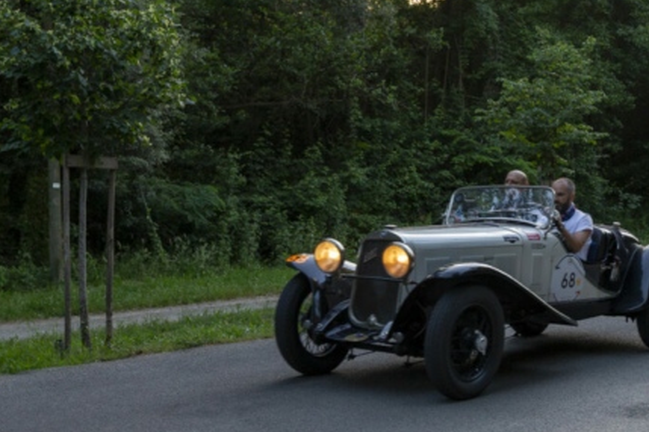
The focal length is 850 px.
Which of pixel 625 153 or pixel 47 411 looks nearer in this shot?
pixel 47 411

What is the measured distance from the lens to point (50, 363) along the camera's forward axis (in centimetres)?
837

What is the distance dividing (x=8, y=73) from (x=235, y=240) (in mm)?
10039

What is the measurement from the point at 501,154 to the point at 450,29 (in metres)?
5.58

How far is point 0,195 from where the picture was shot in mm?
17402

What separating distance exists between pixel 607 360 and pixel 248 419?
12.7 ft

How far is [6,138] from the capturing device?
1604 cm

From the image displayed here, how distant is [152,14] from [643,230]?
2369 centimetres

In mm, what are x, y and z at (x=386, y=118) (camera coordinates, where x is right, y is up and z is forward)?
(1851, 2902, 25209)

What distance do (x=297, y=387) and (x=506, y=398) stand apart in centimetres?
176

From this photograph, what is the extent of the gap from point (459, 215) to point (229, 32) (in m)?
14.1

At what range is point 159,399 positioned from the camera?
22.6ft

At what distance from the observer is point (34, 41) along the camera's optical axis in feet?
26.9

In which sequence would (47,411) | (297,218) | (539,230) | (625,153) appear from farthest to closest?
(625,153), (297,218), (539,230), (47,411)

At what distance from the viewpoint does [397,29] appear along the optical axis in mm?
23688

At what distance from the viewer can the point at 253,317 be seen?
11.0 metres

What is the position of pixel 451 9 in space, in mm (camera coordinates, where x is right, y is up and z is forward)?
(4238, 6877, 28222)

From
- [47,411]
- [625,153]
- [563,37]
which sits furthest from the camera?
[625,153]

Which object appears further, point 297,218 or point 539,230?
point 297,218

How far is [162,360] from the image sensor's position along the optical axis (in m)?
8.66

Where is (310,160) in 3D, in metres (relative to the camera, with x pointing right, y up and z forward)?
(-0.35, 1.44, 22.10)

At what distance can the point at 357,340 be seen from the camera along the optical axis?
6909mm
